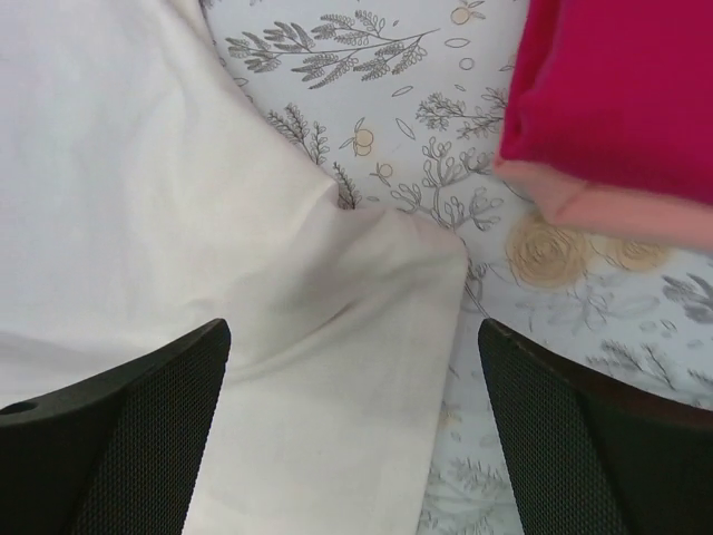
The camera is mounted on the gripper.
Say how far the spot at (23, 514) is from the spot at (198, 259). In millimeters, please.
approximately 203 mm
Compare the depth of the spot at (33, 233) and the spot at (23, 514). Which is farther?
the spot at (33, 233)
How much is the distance from the spot at (414, 451) to the spot at (41, 123)? In millimeters, please.
approximately 300 mm
How distant is the spot at (153, 468) from the spot at (33, 233)? In millimeters, please.
approximately 258 mm
